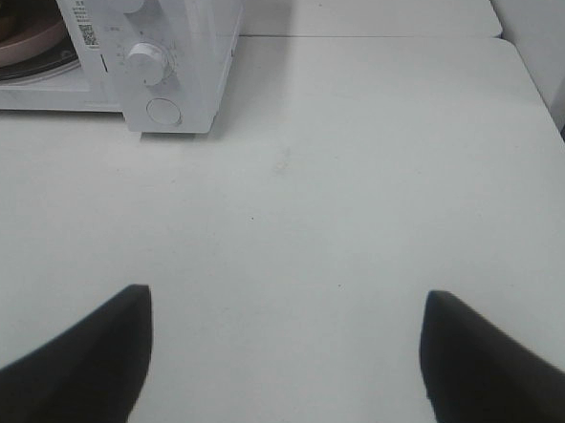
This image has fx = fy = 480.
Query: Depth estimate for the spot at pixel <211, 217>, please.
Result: Depth: 47.2 cm.
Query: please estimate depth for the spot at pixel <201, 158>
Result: The camera is 52.8 cm from the spot at pixel <201, 158>.
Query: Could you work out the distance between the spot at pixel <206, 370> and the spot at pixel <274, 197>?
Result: That's roughly 18.4 cm.
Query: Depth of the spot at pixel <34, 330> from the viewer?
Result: Estimated at 40.2 cm.
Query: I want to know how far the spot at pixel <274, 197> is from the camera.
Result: Estimated at 48.5 cm.
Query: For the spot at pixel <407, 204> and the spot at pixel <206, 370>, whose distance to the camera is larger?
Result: The spot at pixel <407, 204>, I'd say.
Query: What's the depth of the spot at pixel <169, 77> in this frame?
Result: Somewhere near 47.9 cm.
